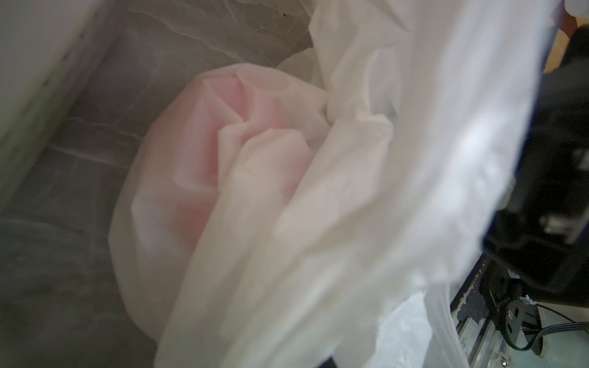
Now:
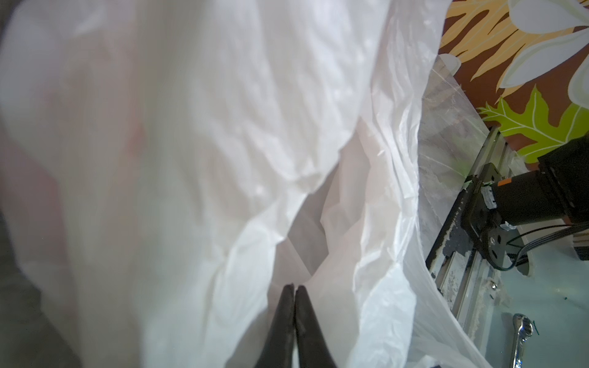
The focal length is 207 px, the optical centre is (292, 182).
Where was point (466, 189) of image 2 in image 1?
[490, 252]
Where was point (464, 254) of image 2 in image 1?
[478, 321]
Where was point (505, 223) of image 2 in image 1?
[526, 296]
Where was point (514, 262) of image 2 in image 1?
[531, 344]
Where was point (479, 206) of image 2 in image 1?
[500, 273]
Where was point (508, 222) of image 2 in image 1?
[529, 296]
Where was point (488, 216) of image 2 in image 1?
[509, 286]
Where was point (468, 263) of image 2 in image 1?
[481, 332]
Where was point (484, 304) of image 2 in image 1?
out of view
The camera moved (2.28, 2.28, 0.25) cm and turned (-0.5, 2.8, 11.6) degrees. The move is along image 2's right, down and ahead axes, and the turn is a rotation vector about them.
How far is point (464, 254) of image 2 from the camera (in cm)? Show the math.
Match in image 1: (478, 321)
Lens distortion: small, but non-square pixels can throw off triangulation
Depth ~ 24.9 cm
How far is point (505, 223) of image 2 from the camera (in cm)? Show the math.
Match in image 1: (526, 296)
Lens distortion: small, but non-square pixels can throw off triangulation
Depth ~ 29.2 cm
